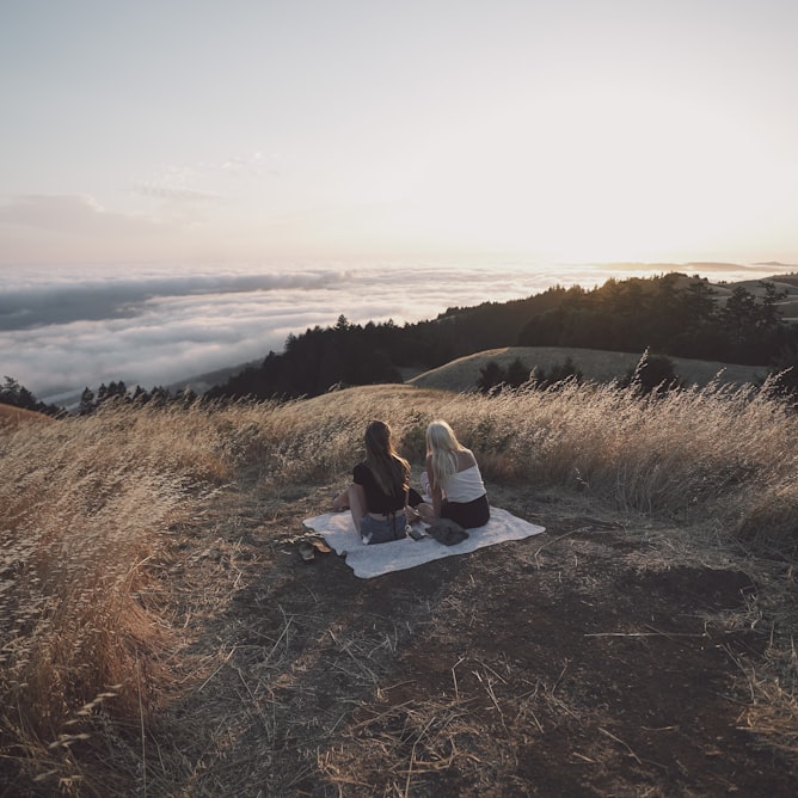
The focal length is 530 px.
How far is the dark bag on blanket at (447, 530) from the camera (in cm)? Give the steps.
Edge pixels: (431, 523), (462, 542)
True size: about 33.2 cm
Size in the image = sqrt((462 - 431)^2 + (542 - 523)^2) = 36 px
Depth = focal length * true size / size in the image = 530 * 33.2 / 36 = 488.8 cm
